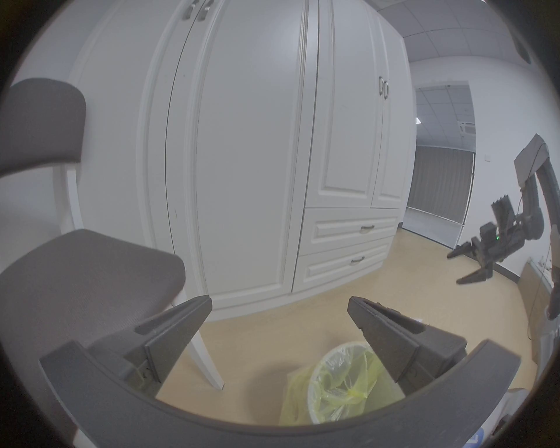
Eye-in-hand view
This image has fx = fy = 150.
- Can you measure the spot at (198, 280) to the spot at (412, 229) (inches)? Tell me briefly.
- About 118.0 inches apart.
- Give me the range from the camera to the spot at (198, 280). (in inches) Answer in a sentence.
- It's about 16.5 inches away.
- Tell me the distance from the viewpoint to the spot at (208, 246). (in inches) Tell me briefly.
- Around 15.8 inches.
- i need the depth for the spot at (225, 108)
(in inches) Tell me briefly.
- Depth: 11.9 inches.
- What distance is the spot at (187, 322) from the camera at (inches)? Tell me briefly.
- Maybe 2.5 inches.
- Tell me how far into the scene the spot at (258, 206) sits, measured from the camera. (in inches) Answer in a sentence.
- The camera is 16.8 inches from the spot at (258, 206).
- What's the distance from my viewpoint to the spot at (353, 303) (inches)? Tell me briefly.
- Approximately 3.3 inches.
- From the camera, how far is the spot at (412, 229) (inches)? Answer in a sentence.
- The depth is 80.7 inches.
